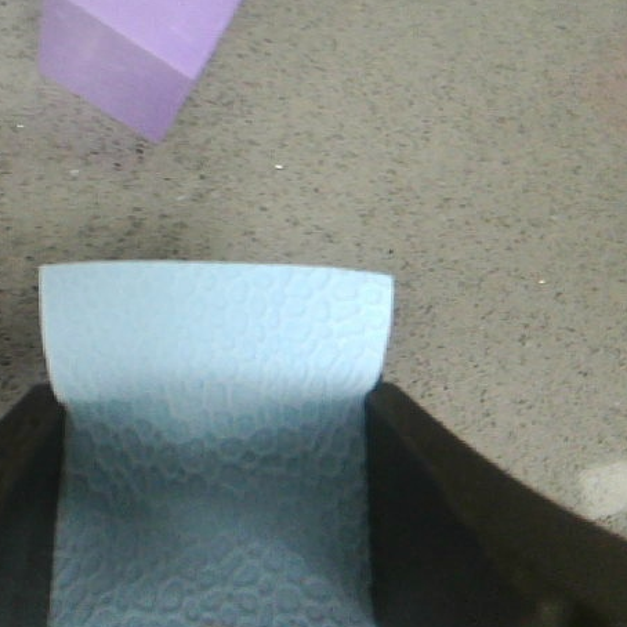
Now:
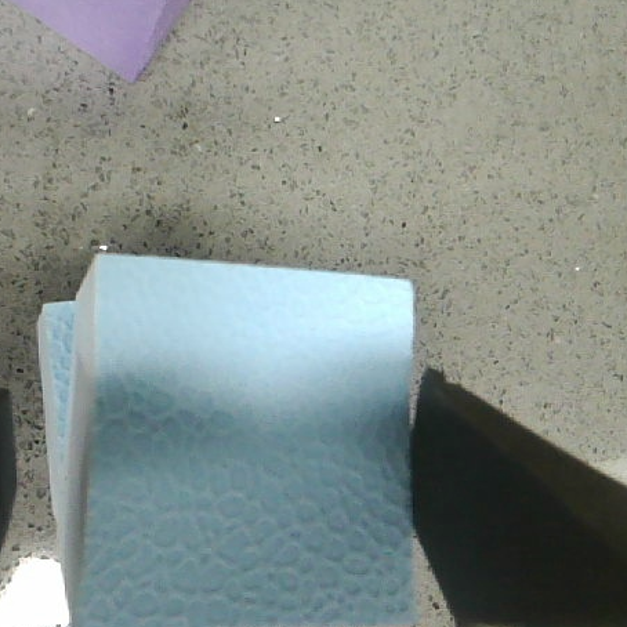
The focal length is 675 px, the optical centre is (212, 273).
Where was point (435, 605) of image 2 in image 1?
hidden
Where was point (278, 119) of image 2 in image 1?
[280, 167]
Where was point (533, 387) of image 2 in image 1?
[509, 386]
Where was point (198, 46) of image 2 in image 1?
[210, 109]
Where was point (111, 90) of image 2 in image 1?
[139, 150]
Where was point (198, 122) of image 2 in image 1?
[213, 173]
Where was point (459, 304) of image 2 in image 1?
[441, 317]
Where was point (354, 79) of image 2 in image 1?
[342, 129]
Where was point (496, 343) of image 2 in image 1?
[475, 349]
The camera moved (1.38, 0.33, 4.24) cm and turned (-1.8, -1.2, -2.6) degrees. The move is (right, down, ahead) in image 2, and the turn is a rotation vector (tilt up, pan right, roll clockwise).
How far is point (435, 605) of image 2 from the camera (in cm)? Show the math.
In image 1: hidden, so can't triangulate
Depth by eye ≈ 25.2 cm
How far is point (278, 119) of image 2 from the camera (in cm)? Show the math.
In image 1: (280, 167)
Lens distortion: small
With the camera's turn undone = (280, 167) rotated by (1.8, 1.2, 2.6) degrees = (300, 148)
Parallax in y = 148 - 119 = 29 px
Pixels from centre = 148 - 273 = -125 px
Depth = (focal length * move down - pixels from centre * move ahead) / parallax = (675 * 0.33 - (-125) * 4.24) / 29 = (222.75 - (-530)) / 29 = 752.75 / 29 = 26.0 cm
